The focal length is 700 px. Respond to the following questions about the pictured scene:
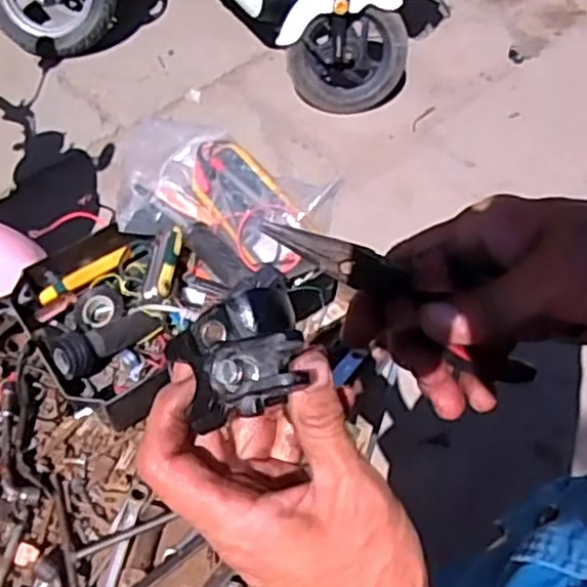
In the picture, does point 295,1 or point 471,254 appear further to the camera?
point 295,1

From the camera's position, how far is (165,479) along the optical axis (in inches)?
11.33

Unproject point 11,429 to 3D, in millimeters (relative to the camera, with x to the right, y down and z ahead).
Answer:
(-310, 150, 758)

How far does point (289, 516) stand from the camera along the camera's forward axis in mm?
291

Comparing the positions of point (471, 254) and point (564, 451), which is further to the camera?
point (564, 451)

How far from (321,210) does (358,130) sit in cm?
131.0

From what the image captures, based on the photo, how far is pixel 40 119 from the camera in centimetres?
193.3

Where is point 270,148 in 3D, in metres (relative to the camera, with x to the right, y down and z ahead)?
(-0.066, -0.422, 2.005)

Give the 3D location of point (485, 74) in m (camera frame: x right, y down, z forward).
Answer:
(0.583, -0.671, 2.147)

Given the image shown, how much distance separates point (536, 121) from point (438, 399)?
1890 millimetres

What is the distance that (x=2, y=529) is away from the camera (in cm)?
69.6

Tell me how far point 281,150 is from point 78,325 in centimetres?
131.3

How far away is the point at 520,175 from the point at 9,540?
168.4 centimetres

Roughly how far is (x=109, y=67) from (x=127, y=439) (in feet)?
5.29

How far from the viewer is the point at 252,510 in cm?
28.9

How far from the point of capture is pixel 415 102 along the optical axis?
6.746 feet

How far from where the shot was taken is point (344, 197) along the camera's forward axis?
201.2 centimetres

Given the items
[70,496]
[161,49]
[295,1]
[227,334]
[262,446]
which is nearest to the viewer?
[227,334]

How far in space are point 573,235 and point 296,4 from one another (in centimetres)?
177.3

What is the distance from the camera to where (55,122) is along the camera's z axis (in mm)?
1938

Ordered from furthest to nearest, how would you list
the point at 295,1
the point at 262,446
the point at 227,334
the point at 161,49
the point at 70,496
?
the point at 161,49, the point at 295,1, the point at 70,496, the point at 262,446, the point at 227,334

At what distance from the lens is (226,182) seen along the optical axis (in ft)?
2.67

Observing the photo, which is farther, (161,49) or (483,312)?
(161,49)
